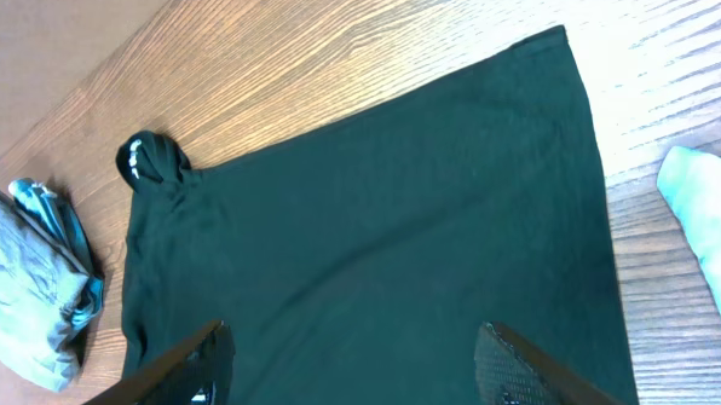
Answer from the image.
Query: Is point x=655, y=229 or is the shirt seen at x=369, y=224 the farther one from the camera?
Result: The shirt seen at x=369, y=224
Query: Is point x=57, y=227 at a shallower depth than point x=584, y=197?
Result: No
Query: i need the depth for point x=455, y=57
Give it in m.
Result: 0.301 metres
